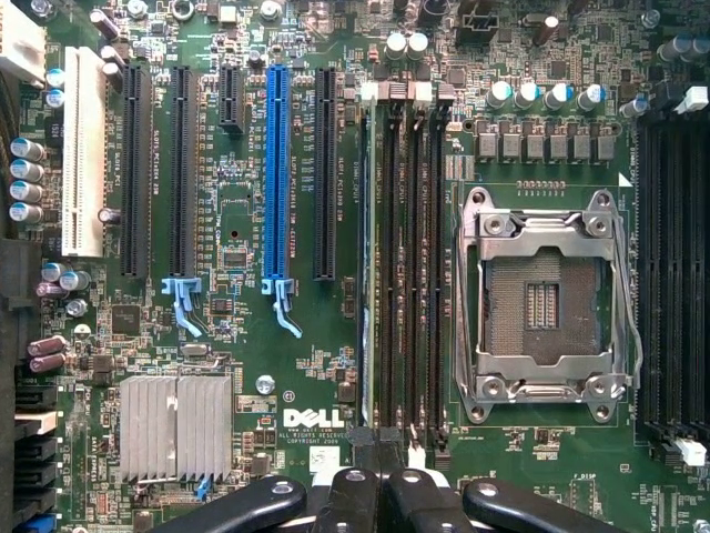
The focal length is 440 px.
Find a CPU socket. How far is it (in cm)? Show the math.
Location: (544, 297)
Edge pixels: (542, 210), (543, 403)
Size in the image = √((543 − 542)² + (403 − 210)²) = 193 px
Actual size ≈ 8.4 cm
Distance = focal length × actual size ÷ size in the image = 440 × 8.4 ÷ 193 = 19.2 cm
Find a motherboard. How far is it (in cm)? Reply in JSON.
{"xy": [304, 224], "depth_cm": 19.4}
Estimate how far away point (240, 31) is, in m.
0.195
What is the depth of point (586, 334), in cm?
19.3
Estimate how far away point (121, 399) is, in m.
0.182
